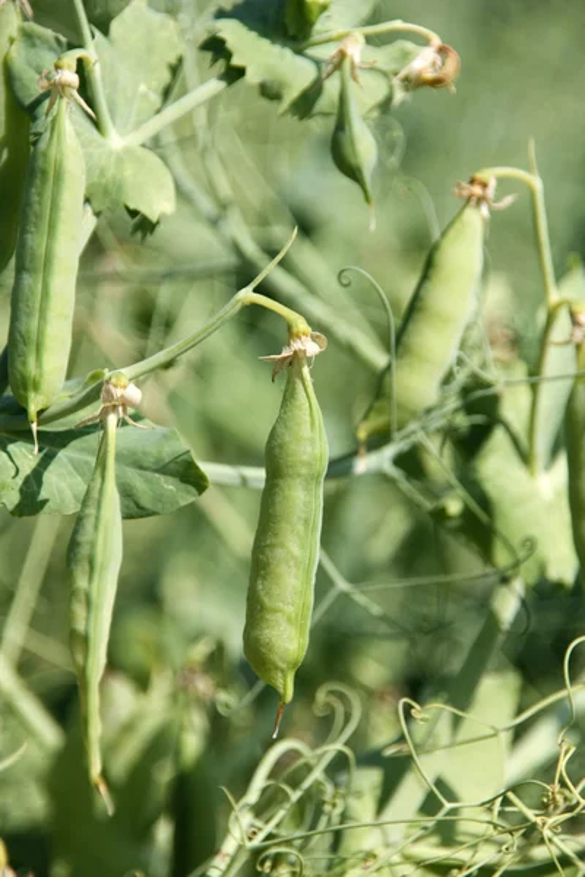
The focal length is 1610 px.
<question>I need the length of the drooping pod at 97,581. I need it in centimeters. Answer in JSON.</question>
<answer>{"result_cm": 6.9}</answer>
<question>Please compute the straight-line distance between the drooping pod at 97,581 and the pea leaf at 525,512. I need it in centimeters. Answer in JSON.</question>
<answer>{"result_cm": 12.7}</answer>
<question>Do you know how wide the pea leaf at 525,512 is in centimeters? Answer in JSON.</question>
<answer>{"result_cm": 2.3}</answer>
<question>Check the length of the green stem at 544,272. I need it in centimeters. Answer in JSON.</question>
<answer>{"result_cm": 7.0}</answer>
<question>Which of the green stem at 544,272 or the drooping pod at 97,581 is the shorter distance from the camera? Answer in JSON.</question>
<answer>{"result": "drooping pod"}</answer>
